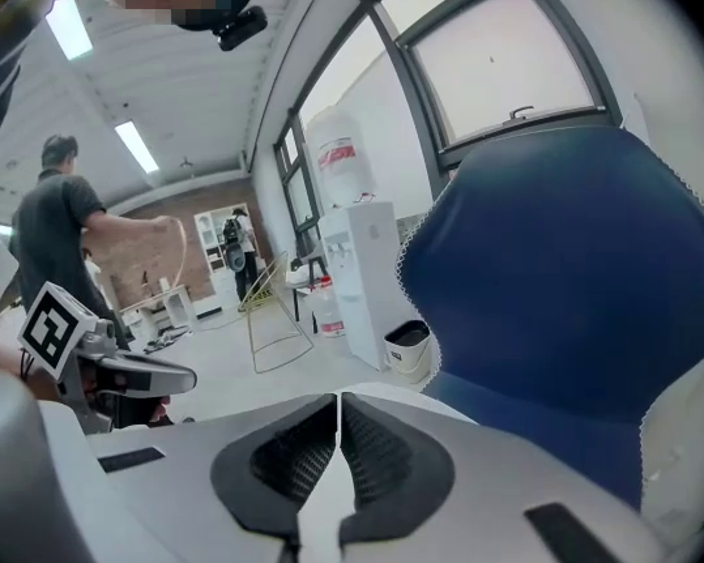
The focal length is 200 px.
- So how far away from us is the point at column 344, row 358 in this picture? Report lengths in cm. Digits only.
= 123.4
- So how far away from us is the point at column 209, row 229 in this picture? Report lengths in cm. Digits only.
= 319.8
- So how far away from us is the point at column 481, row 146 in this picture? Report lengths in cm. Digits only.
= 25.7
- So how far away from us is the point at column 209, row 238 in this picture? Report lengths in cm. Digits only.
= 321.6
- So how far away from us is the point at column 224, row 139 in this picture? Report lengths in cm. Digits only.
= 255.2
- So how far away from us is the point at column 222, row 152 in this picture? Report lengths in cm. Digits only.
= 288.7
